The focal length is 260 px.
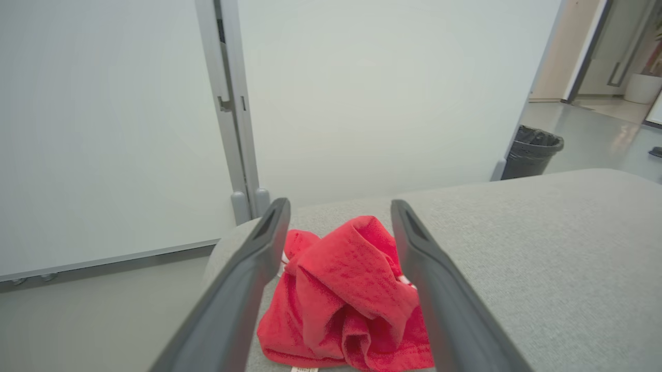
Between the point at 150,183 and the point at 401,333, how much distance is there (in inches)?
27.64

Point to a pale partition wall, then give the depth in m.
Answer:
[362,78], 0.695 m

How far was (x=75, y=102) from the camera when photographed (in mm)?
519

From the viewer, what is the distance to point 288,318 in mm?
245

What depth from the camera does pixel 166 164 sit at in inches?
25.31

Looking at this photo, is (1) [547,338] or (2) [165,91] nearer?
(1) [547,338]

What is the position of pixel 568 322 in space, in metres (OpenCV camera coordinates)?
(0.264, 0.154, 0.268)

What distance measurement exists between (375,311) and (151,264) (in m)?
0.876

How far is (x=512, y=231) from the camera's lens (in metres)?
0.394

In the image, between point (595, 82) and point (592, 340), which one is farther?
point (595, 82)

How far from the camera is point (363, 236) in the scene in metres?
0.206

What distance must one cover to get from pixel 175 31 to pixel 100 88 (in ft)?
0.665

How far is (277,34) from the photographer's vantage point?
1.924 feet

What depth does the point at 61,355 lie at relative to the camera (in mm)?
557

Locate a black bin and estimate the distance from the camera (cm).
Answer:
[533,150], 97.4 cm

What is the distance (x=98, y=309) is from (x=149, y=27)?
0.731 m

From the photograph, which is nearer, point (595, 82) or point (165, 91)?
point (165, 91)

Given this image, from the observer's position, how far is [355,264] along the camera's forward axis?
0.190 m

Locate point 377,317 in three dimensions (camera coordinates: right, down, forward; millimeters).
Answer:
(40, 111, 210)
